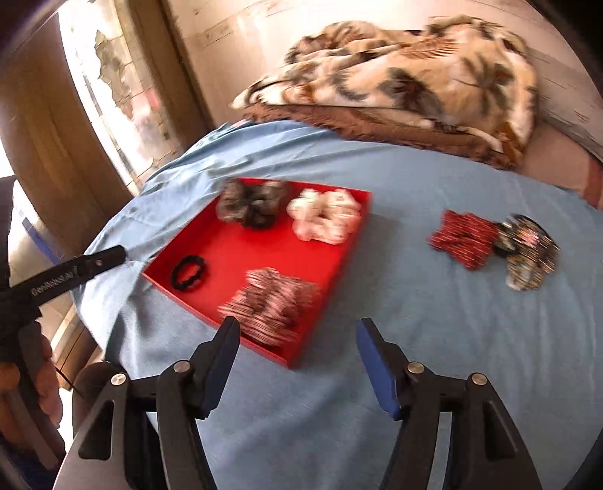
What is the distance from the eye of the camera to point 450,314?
193 mm

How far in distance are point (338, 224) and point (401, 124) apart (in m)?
0.360

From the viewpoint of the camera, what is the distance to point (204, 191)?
1.467 feet

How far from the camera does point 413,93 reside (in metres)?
0.337

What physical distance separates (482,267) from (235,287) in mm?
304

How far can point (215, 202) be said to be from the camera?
0.353 m

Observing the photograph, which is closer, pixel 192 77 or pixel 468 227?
pixel 468 227

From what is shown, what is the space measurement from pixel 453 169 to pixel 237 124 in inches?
29.99

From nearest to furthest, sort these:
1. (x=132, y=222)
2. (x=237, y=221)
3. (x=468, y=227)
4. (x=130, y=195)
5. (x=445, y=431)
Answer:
(x=445, y=431) → (x=468, y=227) → (x=237, y=221) → (x=132, y=222) → (x=130, y=195)

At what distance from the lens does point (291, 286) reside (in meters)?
0.211

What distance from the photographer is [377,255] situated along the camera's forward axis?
0.862 feet

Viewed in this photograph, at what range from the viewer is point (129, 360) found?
0.726 feet

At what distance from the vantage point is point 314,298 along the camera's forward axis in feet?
0.668

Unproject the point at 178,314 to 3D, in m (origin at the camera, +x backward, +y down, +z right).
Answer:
(-0.254, 0.067, -0.148)

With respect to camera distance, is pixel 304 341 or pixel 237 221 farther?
pixel 237 221

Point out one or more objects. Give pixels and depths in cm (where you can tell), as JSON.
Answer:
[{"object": "grey furry scrunchie", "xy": [245, 203], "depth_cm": 30.9}, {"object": "dark patterned scrunchie", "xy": [527, 252]}, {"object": "red-white striped scrunchie", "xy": [271, 305], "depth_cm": 20.4}, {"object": "white scrunchie", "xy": [324, 215], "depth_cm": 28.6}, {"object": "red tray", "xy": [328, 260]}, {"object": "floral blanket", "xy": [414, 75]}]

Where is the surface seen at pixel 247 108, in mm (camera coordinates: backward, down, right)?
(-746, -589, -195)

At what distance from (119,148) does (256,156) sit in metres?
0.759
